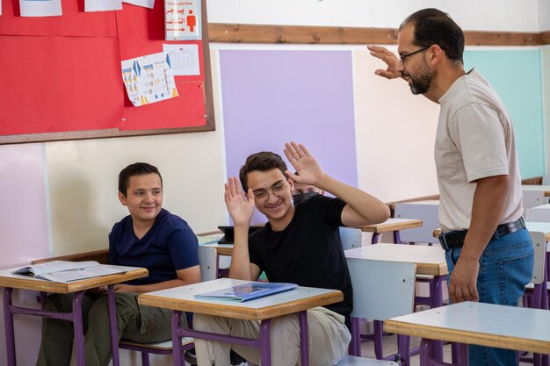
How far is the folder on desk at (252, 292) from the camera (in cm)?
270.3
